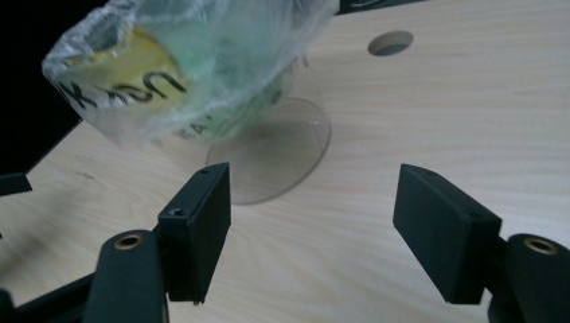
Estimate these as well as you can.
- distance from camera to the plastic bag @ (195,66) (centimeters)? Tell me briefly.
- Estimated at 17.4cm.
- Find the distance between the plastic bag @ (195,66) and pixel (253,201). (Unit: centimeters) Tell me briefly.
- About 12.9cm apart.
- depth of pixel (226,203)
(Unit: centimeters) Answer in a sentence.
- It's 9.9cm away.
